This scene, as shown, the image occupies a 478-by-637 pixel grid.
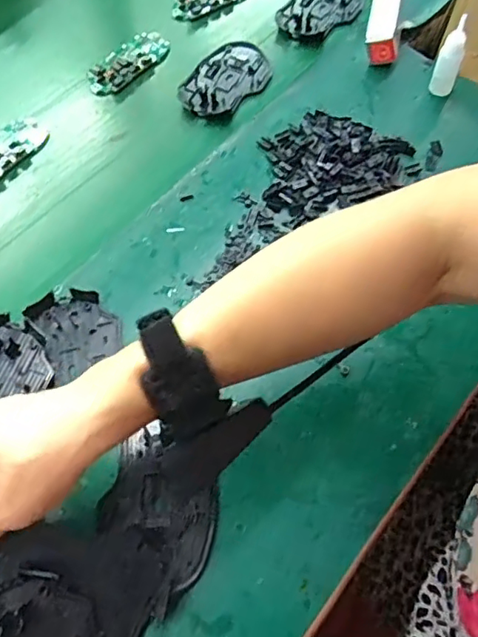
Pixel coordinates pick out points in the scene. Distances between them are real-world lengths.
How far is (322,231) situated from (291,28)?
39.4cm

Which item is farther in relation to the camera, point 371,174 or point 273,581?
point 371,174

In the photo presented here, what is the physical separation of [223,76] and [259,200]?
0.172 meters

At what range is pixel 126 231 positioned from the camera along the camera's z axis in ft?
1.549

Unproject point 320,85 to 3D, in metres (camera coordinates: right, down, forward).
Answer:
(0.081, -0.232, 0.544)

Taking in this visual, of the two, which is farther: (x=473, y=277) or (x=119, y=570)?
(x=119, y=570)

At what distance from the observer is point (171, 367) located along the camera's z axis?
0.919 feet

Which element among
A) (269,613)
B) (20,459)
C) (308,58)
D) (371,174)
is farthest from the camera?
(308,58)

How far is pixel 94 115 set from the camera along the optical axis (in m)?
0.546

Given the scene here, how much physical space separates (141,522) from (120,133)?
1.175 ft

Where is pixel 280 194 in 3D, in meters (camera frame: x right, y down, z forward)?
(0.036, -0.109, 0.480)

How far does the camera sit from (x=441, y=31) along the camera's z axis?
0.590 meters

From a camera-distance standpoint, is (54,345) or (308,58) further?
(308,58)

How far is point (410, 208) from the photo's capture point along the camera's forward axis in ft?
0.964

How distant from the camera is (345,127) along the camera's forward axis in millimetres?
511

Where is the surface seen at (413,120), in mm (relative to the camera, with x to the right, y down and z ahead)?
(174, -198, 546)

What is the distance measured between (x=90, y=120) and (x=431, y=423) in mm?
419

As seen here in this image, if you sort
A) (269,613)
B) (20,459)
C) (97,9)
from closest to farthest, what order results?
1. (20,459)
2. (269,613)
3. (97,9)

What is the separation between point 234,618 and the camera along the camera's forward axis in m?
0.341

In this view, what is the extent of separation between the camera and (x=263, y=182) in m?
0.489

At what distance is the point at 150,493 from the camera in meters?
0.371

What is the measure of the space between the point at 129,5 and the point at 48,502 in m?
0.619

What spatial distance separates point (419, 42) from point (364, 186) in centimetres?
25.7
